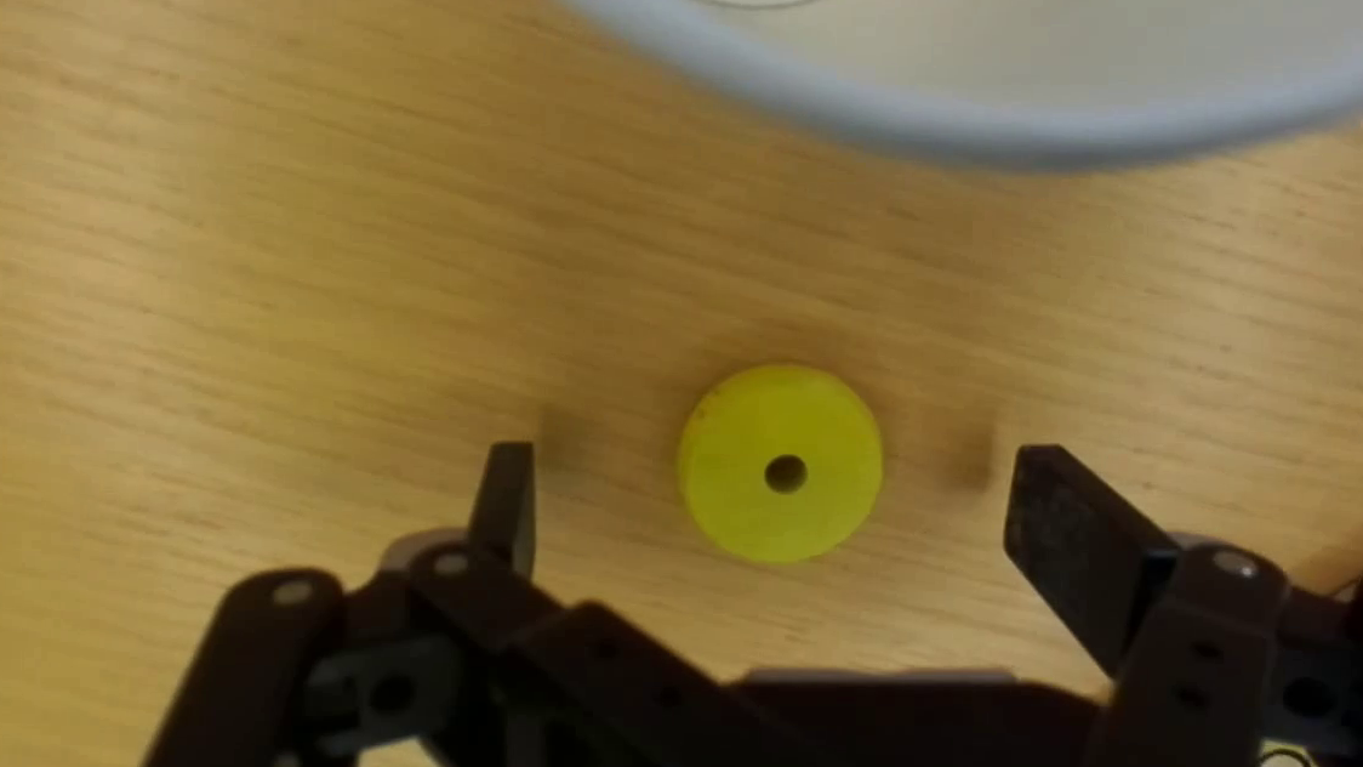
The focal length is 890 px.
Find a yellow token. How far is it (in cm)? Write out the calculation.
Position in the image: (779, 446)
Endpoints: (678, 464), (880, 464)
Size in the image = 880 - 678 = 202 px
True size ≈ 3.6 cm
Distance from the camera = focal length * true size / size in the image = 890 * 3.6 / 202 = 15.9 cm
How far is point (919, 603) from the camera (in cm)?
17.7
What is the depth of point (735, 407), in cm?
15.6
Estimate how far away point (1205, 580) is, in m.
0.111
